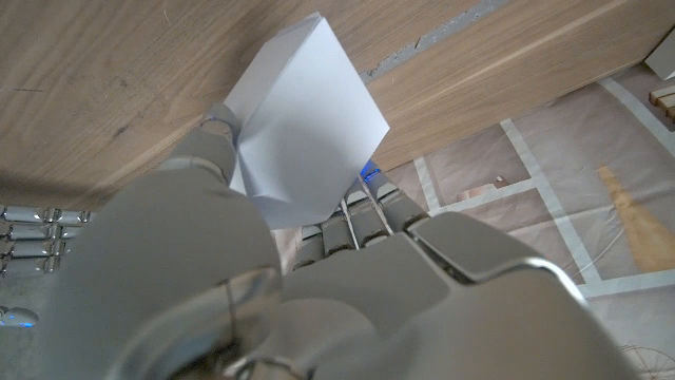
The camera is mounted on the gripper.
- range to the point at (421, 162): 49.2cm.
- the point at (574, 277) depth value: 33.5cm.
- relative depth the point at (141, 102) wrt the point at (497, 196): -15.1cm.
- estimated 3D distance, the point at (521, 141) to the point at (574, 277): 21.0cm.
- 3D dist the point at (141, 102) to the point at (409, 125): 36.4cm.
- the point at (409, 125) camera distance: 39.5cm.
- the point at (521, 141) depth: 41.8cm.
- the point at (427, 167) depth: 48.2cm.
